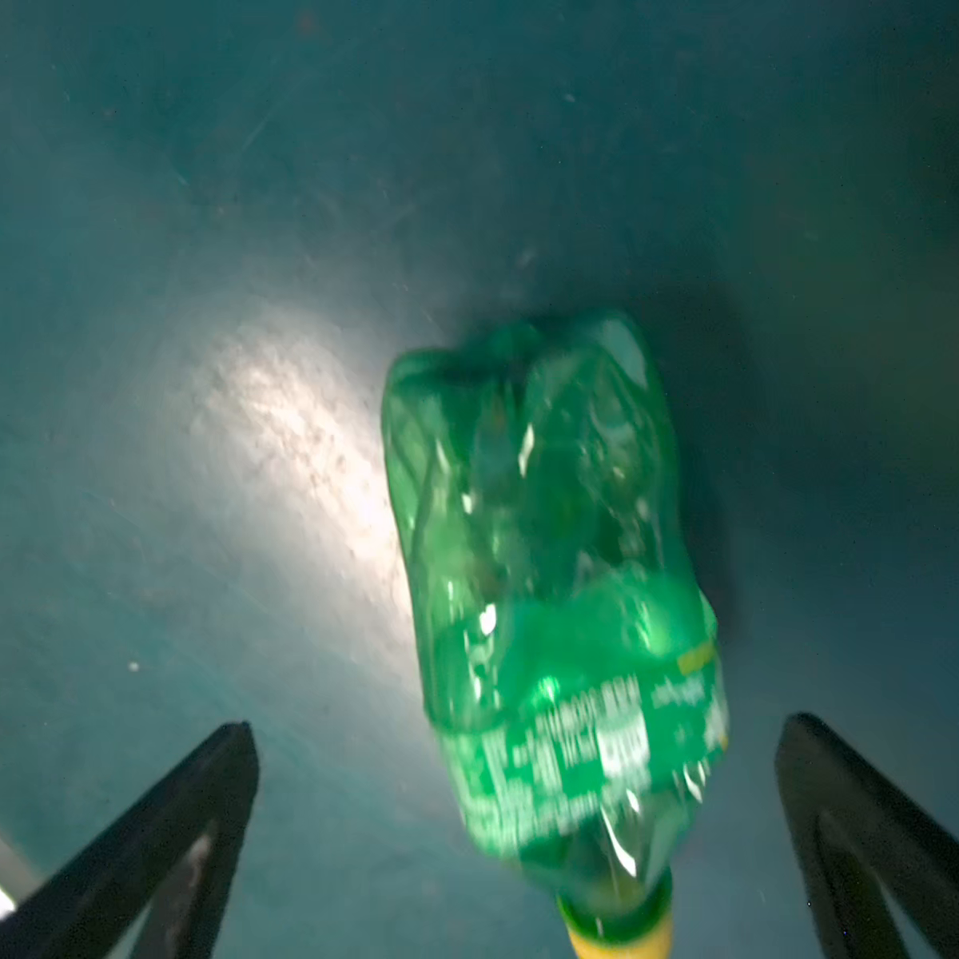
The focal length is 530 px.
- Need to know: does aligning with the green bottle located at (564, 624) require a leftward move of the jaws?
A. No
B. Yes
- A
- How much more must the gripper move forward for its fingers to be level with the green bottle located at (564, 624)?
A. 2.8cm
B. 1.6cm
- B
